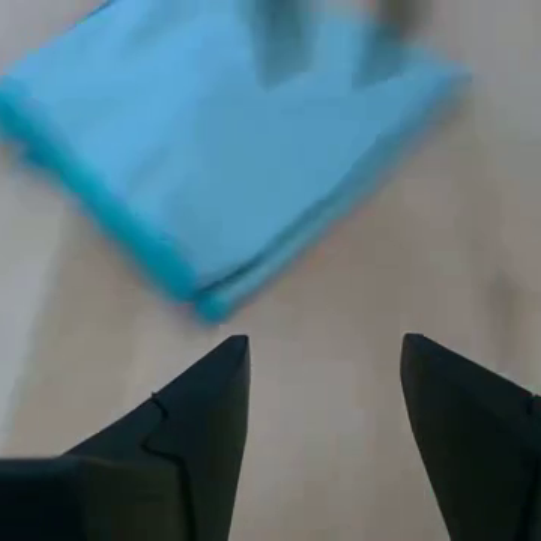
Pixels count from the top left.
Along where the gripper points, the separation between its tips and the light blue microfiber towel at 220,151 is 6 inches.
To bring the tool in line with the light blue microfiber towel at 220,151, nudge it left.
